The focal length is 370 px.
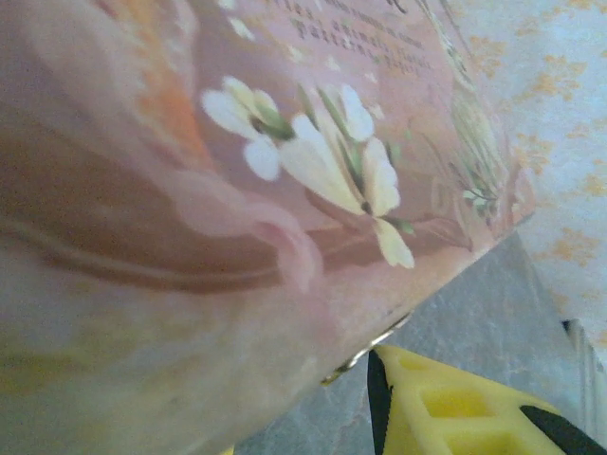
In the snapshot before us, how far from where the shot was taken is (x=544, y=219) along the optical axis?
1.667ft

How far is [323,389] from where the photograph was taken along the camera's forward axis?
0.15 meters

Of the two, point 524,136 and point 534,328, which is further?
point 524,136

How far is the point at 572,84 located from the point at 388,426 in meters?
0.54

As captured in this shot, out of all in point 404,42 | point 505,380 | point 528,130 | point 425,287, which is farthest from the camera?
point 528,130

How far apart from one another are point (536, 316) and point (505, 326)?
0.11 meters

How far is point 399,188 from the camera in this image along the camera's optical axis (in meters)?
0.07

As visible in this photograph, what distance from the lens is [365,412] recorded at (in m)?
0.16

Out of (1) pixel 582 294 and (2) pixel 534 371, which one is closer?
(2) pixel 534 371

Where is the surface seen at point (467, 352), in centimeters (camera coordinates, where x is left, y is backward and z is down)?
(-11.4, -25.1, 8.4)

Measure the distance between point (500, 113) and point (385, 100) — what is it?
508 mm

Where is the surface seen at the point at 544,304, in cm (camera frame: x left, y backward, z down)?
(-28.6, -42.9, 8.9)

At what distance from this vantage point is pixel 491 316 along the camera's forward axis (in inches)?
11.98

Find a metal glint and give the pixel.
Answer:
[383, 336]

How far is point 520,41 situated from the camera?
1.513 feet

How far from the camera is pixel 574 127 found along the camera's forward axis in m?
0.46

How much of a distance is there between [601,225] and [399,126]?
54.4 cm

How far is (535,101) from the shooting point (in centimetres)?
47.2
